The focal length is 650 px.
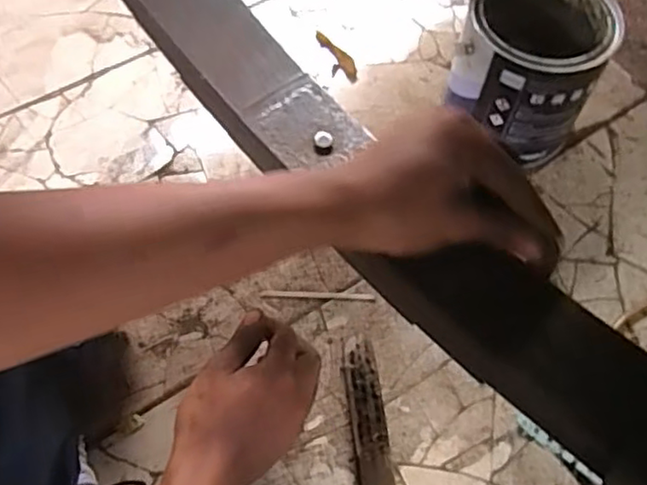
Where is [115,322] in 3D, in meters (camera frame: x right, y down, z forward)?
(-0.104, 0.040, 0.325)

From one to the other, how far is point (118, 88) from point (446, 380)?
491mm

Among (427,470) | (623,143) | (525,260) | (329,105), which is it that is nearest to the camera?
(525,260)

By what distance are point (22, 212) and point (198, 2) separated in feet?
0.732

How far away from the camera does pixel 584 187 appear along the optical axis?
70.5 centimetres

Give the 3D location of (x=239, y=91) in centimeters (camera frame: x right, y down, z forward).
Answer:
(-5.6, -10.2, 44.1)

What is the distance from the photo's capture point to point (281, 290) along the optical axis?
64.8 centimetres

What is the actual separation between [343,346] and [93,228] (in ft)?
1.110

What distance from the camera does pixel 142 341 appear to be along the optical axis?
612 millimetres

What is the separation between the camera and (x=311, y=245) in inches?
13.56

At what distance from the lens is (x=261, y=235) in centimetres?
32.9

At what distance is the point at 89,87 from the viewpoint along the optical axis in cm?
75.5

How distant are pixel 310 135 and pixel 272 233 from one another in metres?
0.125

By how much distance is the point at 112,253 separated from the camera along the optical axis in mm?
311

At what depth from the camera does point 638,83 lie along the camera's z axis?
2.537ft

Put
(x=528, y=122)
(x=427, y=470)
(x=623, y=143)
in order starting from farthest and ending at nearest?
(x=623, y=143)
(x=528, y=122)
(x=427, y=470)

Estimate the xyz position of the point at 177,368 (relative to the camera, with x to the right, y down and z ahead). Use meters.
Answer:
(-0.135, 0.117, 0.602)

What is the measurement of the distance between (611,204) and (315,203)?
0.477 m

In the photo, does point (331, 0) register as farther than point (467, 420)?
Yes

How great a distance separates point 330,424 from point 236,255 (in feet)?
0.987

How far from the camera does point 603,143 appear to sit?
0.732 m

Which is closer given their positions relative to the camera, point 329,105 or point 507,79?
point 329,105

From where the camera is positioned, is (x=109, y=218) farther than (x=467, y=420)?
No
